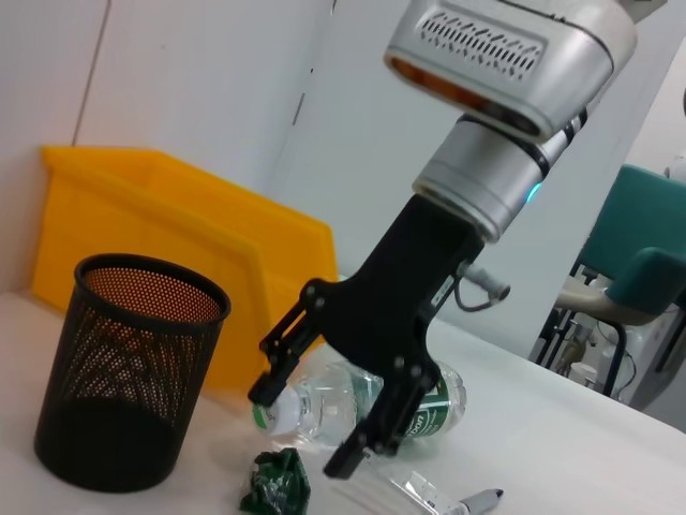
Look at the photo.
Operator: How far away from the viewer does the point at (287,171) sit? Give it in meters. No need to be exact. Tell me briefly.
Robot: The point at (287,171) sits about 0.89 m away.
Operator: How distant is the point at (638,380) from the point at (324,322)? Give it in meters. No need to be exact. Tell me briefly.
Robot: About 1.88 m, straight-line.
Operator: Which has the larger distance to the camera, the point at (391,164) or the point at (236,246)? Tell me briefly.
Robot: The point at (391,164), by depth.
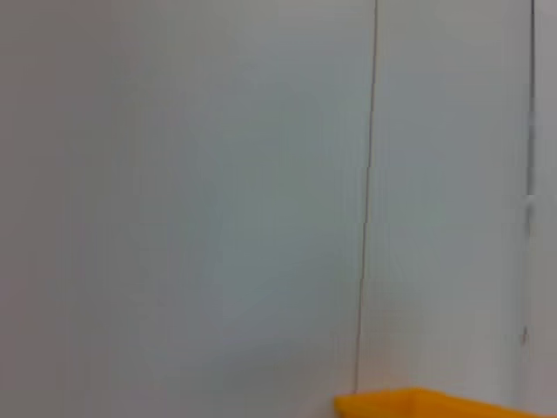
Operator: How far away from the viewer does the point at (18,58) sit? Give it in meters. No need to be exact. Tell me briefly.
Robot: The point at (18,58) sits about 0.36 m away.
Operator: How distant is the point at (326,397) from the point at (281,312)? Give it in meters. No need to be exact. Tell me briefly.
Robot: About 0.10 m, straight-line.
Operator: Which has the larger distance to the camera, the point at (20,97) or the point at (281,312)? Tell me briefly.
Robot: The point at (281,312), by depth.
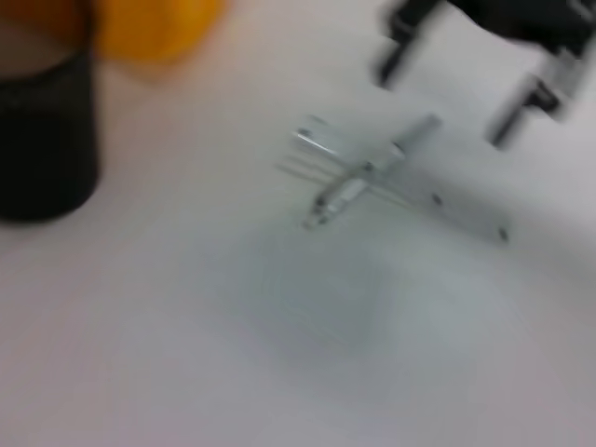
Operator: How far away from the viewer does the point at (142,70) sit? Give it in meters. No need to be exact. Tell me briefly.
Robot: The point at (142,70) sits about 0.39 m away.
Operator: How distant is the point at (142,70) from the point at (144,407)? Give it in meters. No need to be exact. Tell me briefly.
Robot: About 0.23 m, straight-line.
Operator: Which has the larger distance to the camera, the point at (222,223) or the point at (144,407)? Tell me briefly.
Robot: The point at (222,223), by depth.
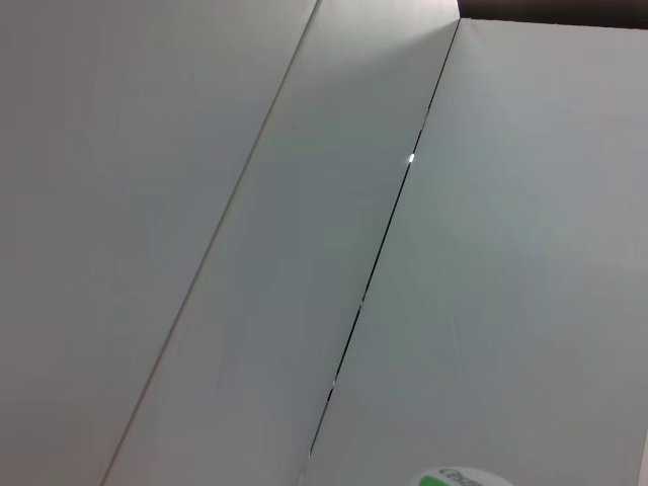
Operator: How far away from the viewer does the point at (489,418) sit? Give it in meters. No need to be exact. Tell me briefly.
Robot: The point at (489,418) sits about 0.81 m away.
Operator: How distant is the point at (126,78) from the point at (295,386)? Give it in meters. No need to be exact. Tell me briefly.
Robot: About 0.47 m, straight-line.
Operator: Which has the larger distance to the camera, the point at (641,374) or the point at (525,214)? Tell me briefly.
Robot: The point at (525,214), by depth.
